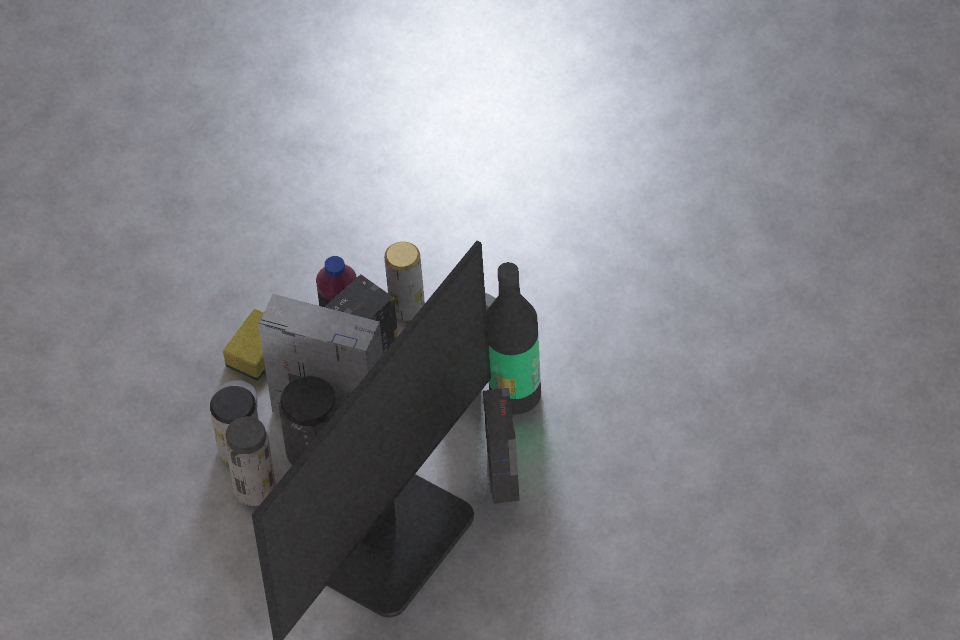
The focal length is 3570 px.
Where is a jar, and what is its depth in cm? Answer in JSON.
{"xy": [249, 460], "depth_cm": 503.1}
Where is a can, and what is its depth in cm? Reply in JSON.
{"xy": [404, 279], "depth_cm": 522.6}
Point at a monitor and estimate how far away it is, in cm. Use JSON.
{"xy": [371, 464], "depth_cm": 489.0}
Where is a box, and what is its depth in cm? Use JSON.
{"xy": [501, 445], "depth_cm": 499.9}
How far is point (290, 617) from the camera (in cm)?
488.3
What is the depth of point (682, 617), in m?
4.99
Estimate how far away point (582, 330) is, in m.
5.29
